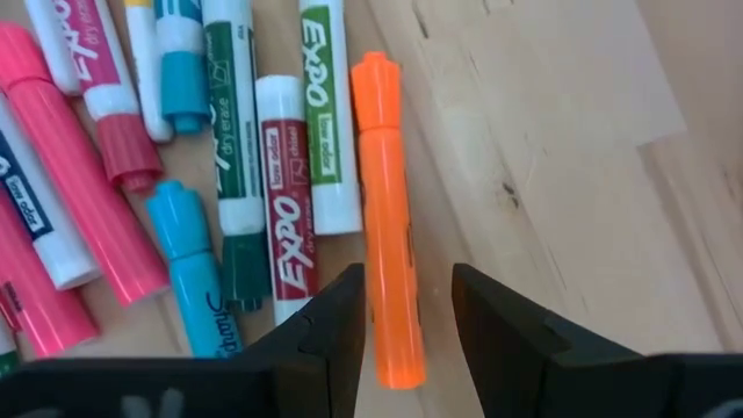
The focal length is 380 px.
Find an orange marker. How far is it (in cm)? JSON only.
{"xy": [375, 74], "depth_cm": 13.4}
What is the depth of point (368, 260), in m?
0.136
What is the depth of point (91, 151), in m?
0.144
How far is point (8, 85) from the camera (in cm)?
14.0
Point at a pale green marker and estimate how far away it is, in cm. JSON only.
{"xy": [337, 202], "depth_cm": 13.2}
